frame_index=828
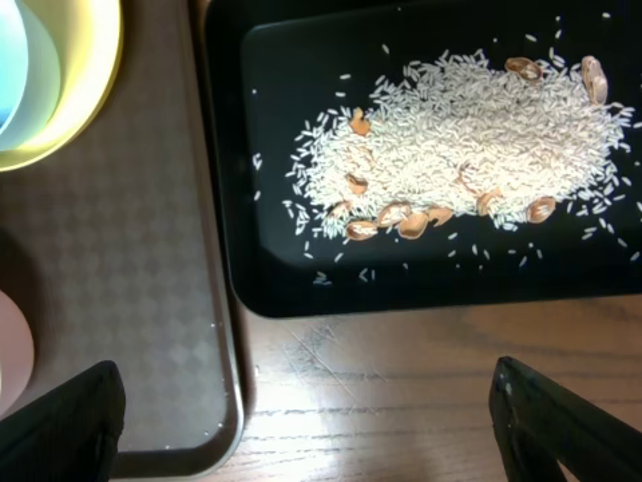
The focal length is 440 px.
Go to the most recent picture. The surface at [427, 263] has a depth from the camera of 0.275 metres.
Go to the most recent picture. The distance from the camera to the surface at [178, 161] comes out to 0.280 metres.
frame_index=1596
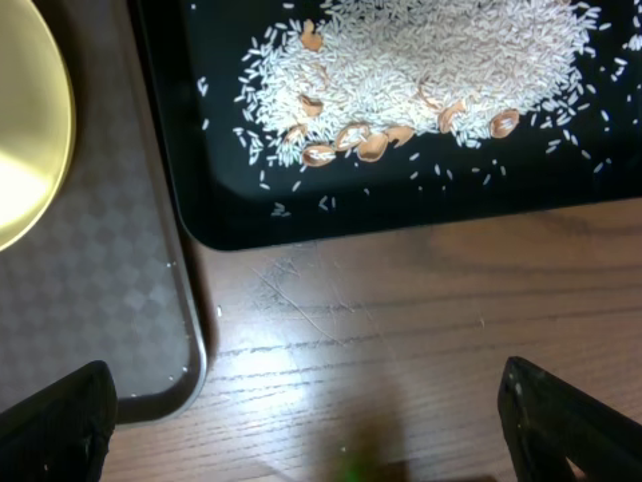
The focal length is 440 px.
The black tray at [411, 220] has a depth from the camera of 0.255 metres.
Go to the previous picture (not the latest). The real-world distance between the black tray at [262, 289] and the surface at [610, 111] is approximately 0.232 metres.
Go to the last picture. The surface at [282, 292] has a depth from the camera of 0.278 metres.
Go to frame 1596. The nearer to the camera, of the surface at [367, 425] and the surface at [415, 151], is the surface at [415, 151].
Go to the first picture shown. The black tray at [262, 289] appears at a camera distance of 0.274 metres.
